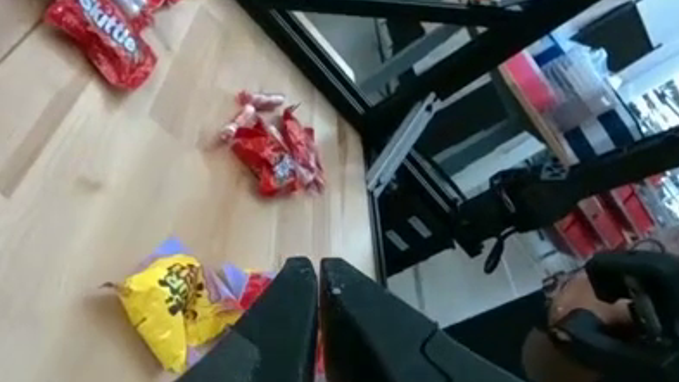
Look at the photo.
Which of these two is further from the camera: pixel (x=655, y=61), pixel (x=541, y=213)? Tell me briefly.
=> Seen from the camera, of pixel (x=655, y=61) and pixel (x=541, y=213) the further one is pixel (x=655, y=61).
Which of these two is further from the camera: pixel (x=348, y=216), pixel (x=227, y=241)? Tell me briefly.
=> Seen from the camera, of pixel (x=348, y=216) and pixel (x=227, y=241) the further one is pixel (x=348, y=216).
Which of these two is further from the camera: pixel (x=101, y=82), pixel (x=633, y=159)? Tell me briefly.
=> Seen from the camera, of pixel (x=101, y=82) and pixel (x=633, y=159) the further one is pixel (x=633, y=159).
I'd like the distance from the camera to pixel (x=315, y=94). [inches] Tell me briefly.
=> In camera coordinates, pixel (x=315, y=94) has a depth of 26.8 in.
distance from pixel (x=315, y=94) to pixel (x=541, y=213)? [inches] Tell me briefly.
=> Taking depth into account, pixel (x=315, y=94) and pixel (x=541, y=213) are 13.9 in apart.
